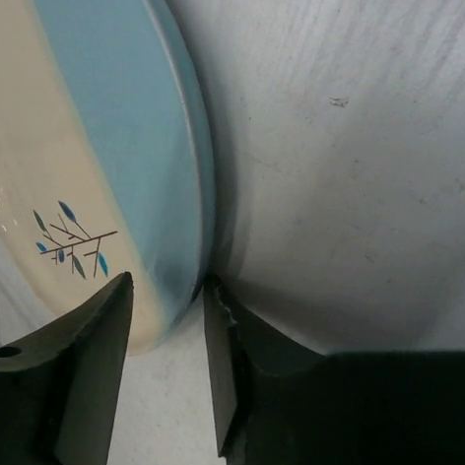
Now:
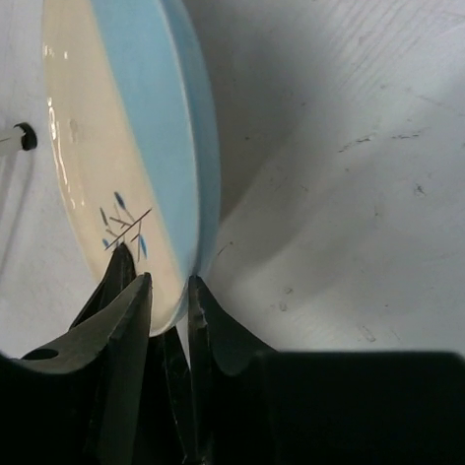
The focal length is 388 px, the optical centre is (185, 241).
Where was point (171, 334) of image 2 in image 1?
moved
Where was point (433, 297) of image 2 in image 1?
out of view
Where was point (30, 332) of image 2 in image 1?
out of view
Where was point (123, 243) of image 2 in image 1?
moved
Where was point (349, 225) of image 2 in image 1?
out of view
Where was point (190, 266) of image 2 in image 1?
moved
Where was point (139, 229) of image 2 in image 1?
moved
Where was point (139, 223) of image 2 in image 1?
moved
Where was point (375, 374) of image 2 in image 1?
on the gripper
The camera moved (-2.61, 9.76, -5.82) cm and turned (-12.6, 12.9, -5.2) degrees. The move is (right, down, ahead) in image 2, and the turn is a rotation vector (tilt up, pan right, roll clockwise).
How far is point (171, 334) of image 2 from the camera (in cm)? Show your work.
In image 1: it moved, so can't triangulate
Depth ≈ 22.9 cm
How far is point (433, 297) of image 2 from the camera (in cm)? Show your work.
In image 1: out of view, so can't triangulate
Depth ≈ 19.8 cm
